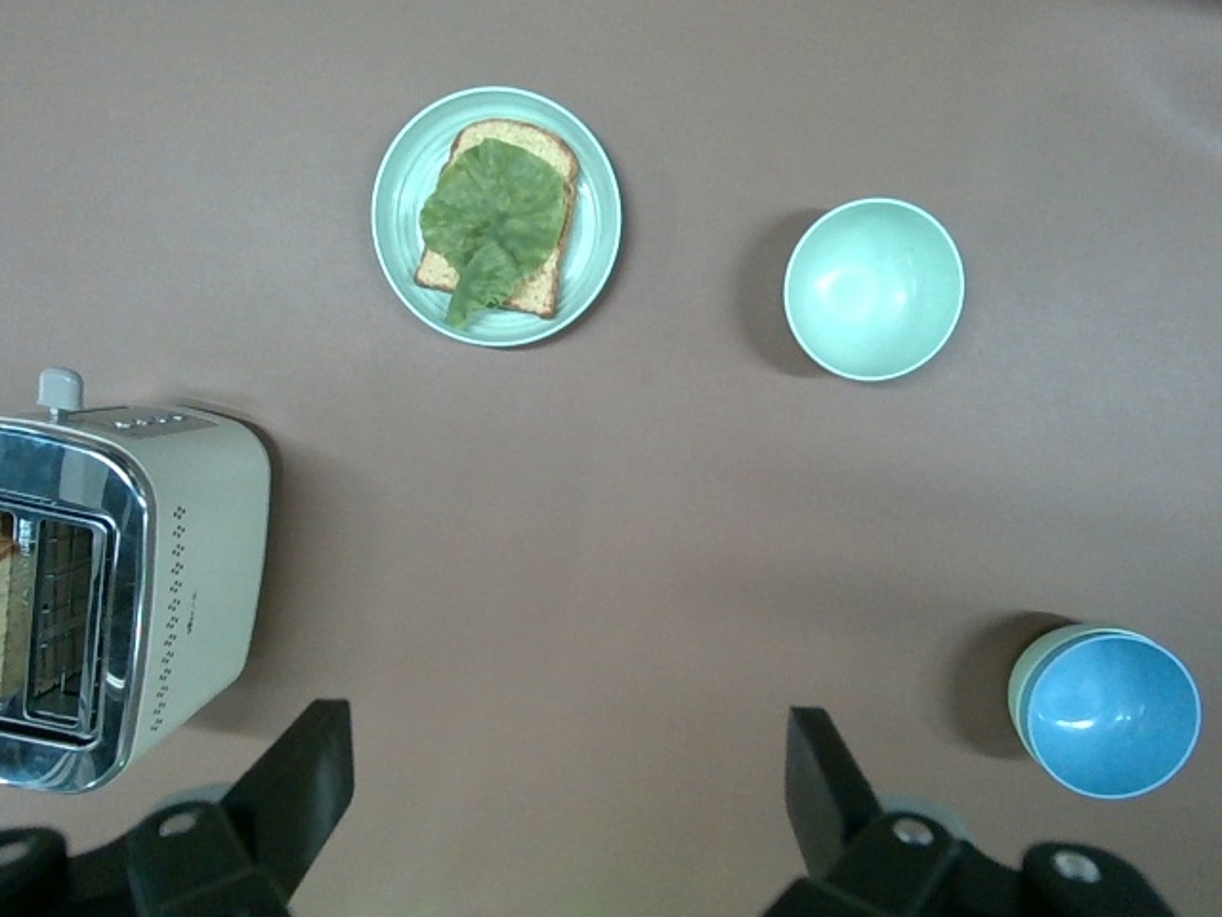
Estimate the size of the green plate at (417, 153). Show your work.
Real span ≈ 20.0 cm
Opposite edges: (496, 88), (496, 346)
Span in pixels = 346 − 88 = 258 px
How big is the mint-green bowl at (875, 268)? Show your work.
Real span ≈ 13.6 cm
Opposite edges: (874, 199), (874, 381)
Span in pixels = 381 − 199 = 182 px
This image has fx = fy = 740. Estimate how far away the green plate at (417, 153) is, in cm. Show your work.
Distance from the camera = focal length × real span ÷ span in pixels = 740 × 20.0 ÷ 258 = 57.4 cm
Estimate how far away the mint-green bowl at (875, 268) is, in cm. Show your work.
Distance from the camera = focal length × real span ÷ span in pixels = 740 × 13.6 ÷ 182 = 55.3 cm
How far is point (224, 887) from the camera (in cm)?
8.5
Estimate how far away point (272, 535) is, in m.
0.653
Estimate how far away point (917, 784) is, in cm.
66.6
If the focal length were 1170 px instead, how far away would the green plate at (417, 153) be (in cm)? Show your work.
Distance from the camera = focal length × real span ÷ span in pixels = 1170 × 20.0 ÷ 258 = 90.7 cm
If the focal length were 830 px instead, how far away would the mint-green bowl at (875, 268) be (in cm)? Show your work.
Distance from the camera = focal length × real span ÷ span in pixels = 830 × 13.6 ÷ 182 = 62.0 cm
